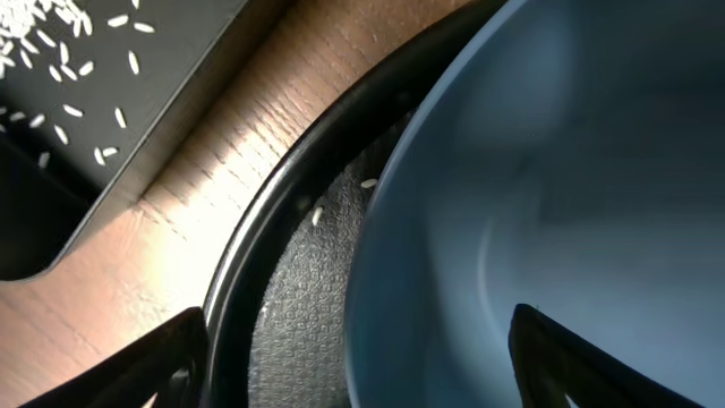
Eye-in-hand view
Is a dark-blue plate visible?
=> Yes
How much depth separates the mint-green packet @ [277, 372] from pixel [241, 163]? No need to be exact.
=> I don't see a mint-green packet.
